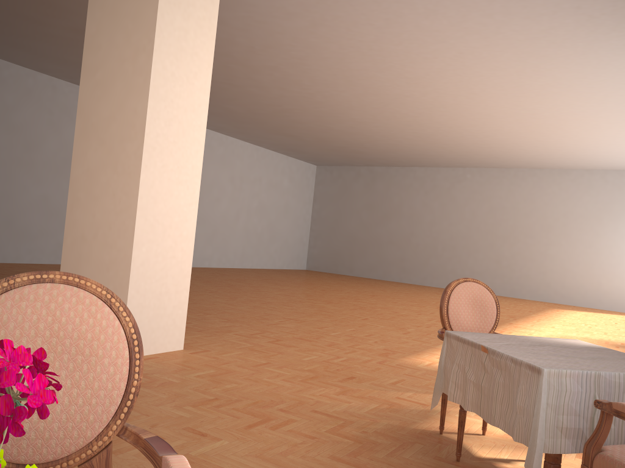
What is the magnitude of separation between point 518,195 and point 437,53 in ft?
32.8

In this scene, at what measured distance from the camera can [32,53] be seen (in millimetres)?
10011

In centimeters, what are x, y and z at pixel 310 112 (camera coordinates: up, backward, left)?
(292, -1231, 5)

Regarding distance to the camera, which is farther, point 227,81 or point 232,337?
point 227,81

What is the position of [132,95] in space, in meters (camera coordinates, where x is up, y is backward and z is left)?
(1.15, -4.29, 1.42)

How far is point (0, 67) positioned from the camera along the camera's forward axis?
10.6 m

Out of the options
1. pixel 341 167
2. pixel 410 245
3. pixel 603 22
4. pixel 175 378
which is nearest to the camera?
pixel 175 378

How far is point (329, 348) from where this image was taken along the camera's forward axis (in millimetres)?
5459

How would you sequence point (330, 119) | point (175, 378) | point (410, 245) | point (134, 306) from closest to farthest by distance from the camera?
point (175, 378) < point (134, 306) < point (330, 119) < point (410, 245)

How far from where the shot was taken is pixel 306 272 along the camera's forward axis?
1873 centimetres

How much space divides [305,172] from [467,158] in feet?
20.8

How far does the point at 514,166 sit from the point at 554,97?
7.40 m

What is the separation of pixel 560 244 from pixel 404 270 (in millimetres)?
4969

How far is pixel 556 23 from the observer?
6.56 metres

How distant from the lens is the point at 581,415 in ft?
6.54

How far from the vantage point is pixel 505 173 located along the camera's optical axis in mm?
16969

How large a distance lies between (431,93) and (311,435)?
8.22m

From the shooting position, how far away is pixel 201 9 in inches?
180

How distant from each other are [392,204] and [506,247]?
4.13 metres

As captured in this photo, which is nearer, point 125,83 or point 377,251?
point 125,83

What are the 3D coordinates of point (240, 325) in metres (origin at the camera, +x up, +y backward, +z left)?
(-0.99, -6.35, 0.84)

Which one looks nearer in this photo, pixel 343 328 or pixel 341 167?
pixel 343 328

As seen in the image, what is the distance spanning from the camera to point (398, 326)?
24.8 ft
